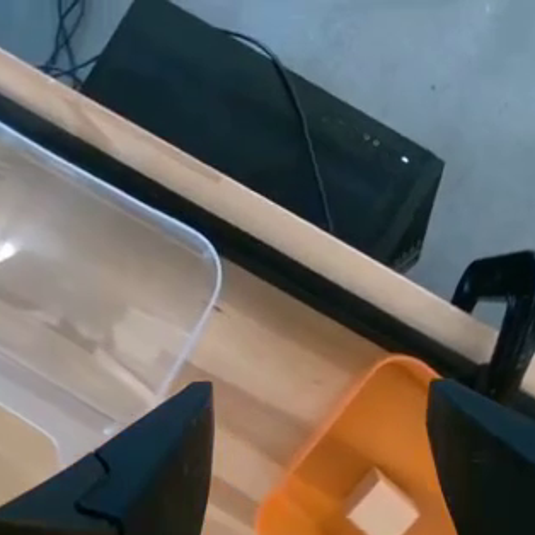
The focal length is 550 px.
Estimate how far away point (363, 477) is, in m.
0.35
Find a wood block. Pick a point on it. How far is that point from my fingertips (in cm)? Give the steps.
Where the fingertips would meet: at (326, 401), depth: about 10.9 cm
Wood block: at (384, 513), depth: about 33.4 cm
Forward = object depth - fingertip depth = 33.4 - 10.9 = 22.5 cm
Right of the fingertips: about 5.7 cm
Down from the fingertips: about 10.7 cm
Distance = sqrt(forward^2 + right^2 + down^2) = sqrt(22.5^2 + 5.7^2 + 10.7^2) = 25.6 cm
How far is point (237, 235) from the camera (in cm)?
34.7
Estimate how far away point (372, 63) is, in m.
1.19
